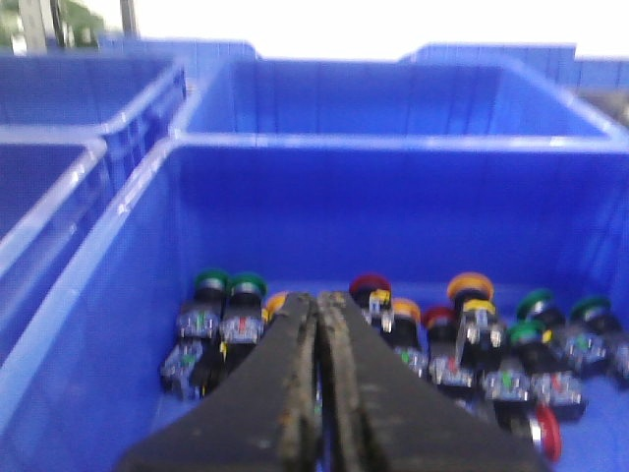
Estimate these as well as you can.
Input: How far is the dark red domed button @ (370, 283) from where the picture was taken in cm? Return JSON.
Output: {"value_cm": 41.8}
Input: I need the actual distance from the yellow-orange button @ (471, 287) to the dark red domed button @ (370, 283), not the on-screen one. Answer in cm. Return JSON.
Output: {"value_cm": 8.6}
Input: Give me the range from the camera to the yellow-orange button @ (471, 287). Answer in cm. Return JSON.
Output: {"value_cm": 41.3}
